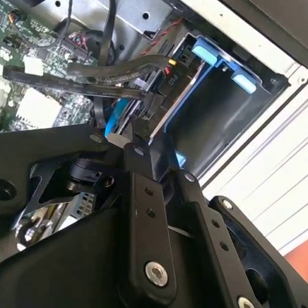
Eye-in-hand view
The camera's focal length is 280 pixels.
* **camera depth of the spot at pixel (40, 246):** 65mm.
* **the spot at pixel (223, 58) distance from lens:** 182mm.
* **more distant: the spot at pixel (37, 233) or the spot at pixel (121, 138):** The spot at pixel (37, 233).
* **the spot at pixel (258, 175) range from camera:** 400mm.
